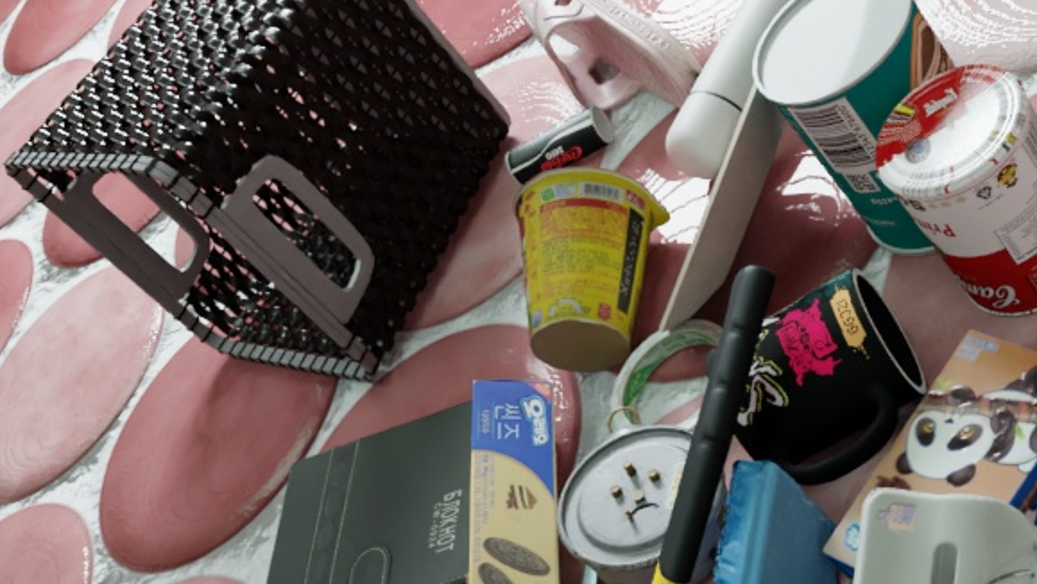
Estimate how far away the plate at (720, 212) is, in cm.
103.0
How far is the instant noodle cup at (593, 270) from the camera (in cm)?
110.9
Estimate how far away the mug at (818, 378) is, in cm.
92.7
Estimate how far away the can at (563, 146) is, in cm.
125.0
